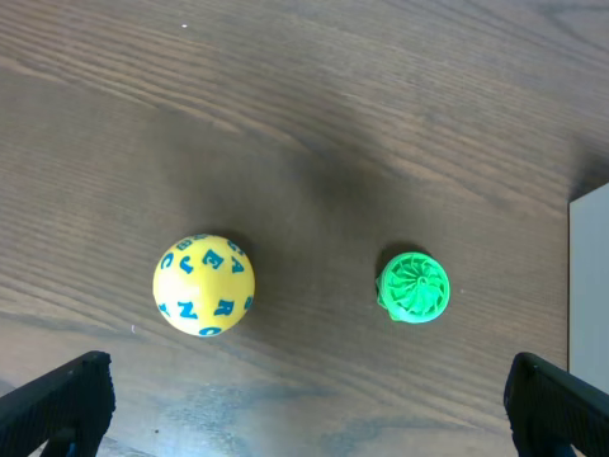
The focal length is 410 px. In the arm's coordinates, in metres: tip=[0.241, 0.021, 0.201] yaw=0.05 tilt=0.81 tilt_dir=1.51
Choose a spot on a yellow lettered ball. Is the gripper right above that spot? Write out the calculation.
Yellow lettered ball: at (203, 273)
Where the gripper would land: (264, 376)
Gap right in the image ~ -0.041 m
Gap up in the image ~ 0.058 m
Image right, in the arm's axes = (cos(yaw), sin(yaw)) = (cos(0.05), sin(0.05)) = (0.999, 0.050)
Image up, in the arm's axes = (-sin(yaw), cos(yaw)) = (-0.050, 0.999)
Move = gap right * image right + gap up * image up = -0.041 * (0.999, 0.050) + 0.058 * (-0.050, 0.999) = (-0.044, 0.056) m
Goal = tip + move = (0.241, 0.021) + (-0.044, 0.056) = (0.197, 0.077) m
Distance to move = sqrt((-0.044)**2 + 0.056**2) = 0.071 m
Lined up (within 0.02 m)? 0.071 >= 0.02, so no
